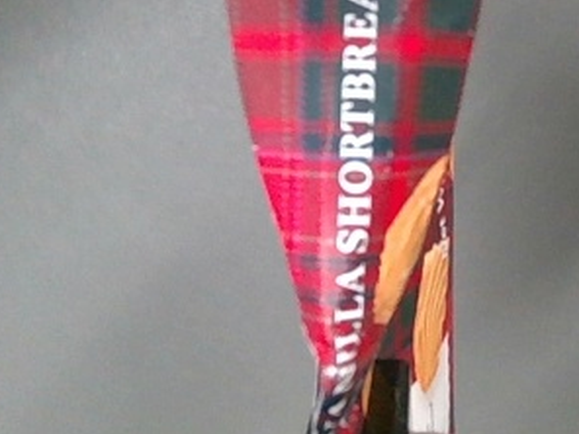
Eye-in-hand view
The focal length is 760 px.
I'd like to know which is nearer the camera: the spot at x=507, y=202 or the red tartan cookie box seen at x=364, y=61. The red tartan cookie box seen at x=364, y=61
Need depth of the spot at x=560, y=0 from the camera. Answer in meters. About 0.430m
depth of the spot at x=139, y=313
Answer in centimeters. About 50.1cm
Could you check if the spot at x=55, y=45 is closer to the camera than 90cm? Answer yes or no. Yes
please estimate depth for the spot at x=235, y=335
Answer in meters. About 0.499m
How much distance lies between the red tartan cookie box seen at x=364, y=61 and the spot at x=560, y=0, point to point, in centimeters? About 38.4cm
